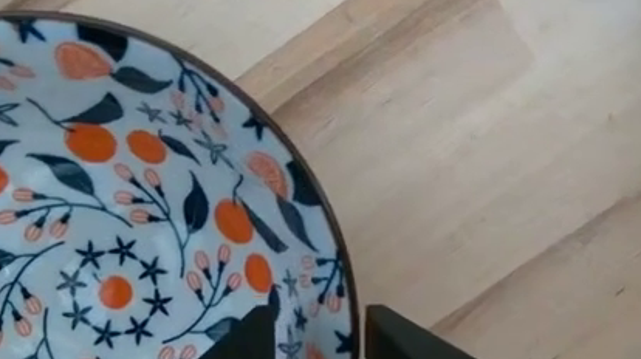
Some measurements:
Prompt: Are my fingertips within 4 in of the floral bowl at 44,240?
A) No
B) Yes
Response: B)

